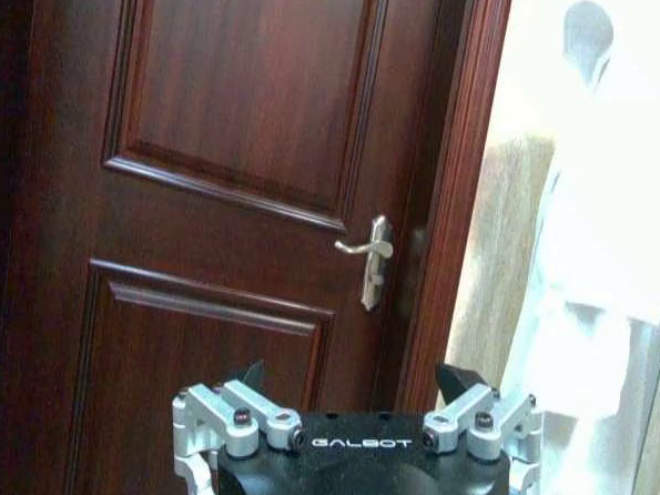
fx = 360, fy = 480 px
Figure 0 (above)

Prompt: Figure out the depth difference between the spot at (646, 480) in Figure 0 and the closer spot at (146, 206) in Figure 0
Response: 15.8 centimetres.

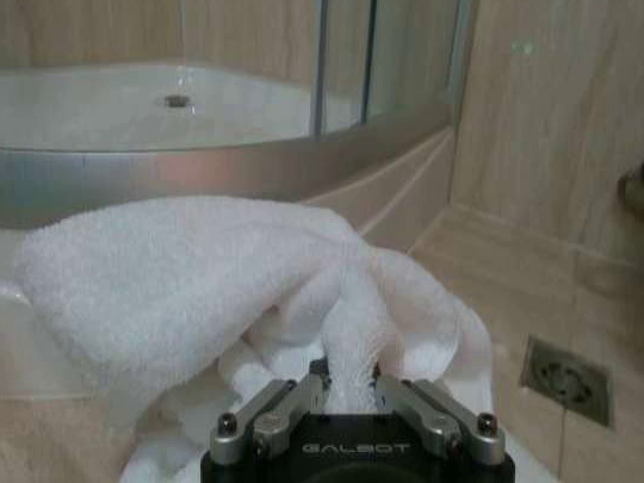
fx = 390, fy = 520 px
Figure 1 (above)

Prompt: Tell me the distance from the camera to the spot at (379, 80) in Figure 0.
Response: 71.9 centimetres.

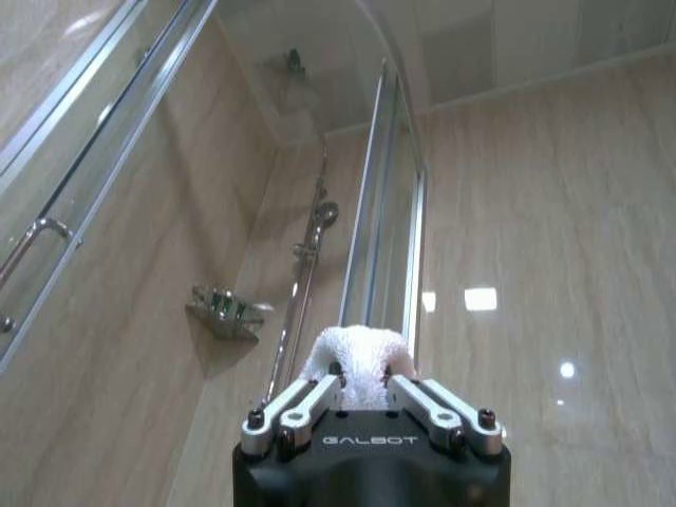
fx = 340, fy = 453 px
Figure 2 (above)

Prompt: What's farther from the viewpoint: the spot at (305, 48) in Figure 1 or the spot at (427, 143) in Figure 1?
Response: The spot at (305, 48) in Figure 1.

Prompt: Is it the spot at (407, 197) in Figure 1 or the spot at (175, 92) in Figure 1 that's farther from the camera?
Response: The spot at (175, 92) in Figure 1.

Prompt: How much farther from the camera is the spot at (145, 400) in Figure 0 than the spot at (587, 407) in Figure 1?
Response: 20.2 centimetres.

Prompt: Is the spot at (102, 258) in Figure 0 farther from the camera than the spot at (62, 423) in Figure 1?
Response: Yes.

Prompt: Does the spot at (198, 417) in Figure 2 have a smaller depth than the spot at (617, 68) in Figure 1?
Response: No.

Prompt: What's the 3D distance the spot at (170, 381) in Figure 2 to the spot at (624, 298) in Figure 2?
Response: 151.0 centimetres.

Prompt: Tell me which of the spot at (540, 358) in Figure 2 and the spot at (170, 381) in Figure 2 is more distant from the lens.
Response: The spot at (170, 381) in Figure 2.

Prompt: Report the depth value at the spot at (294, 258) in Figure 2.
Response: 149.6 centimetres.

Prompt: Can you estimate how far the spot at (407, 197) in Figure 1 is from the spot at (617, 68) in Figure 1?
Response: 41.6 centimetres.

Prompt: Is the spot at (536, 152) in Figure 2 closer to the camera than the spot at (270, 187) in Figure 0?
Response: No.

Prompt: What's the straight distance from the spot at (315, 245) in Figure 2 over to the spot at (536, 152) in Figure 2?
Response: 91.7 centimetres.

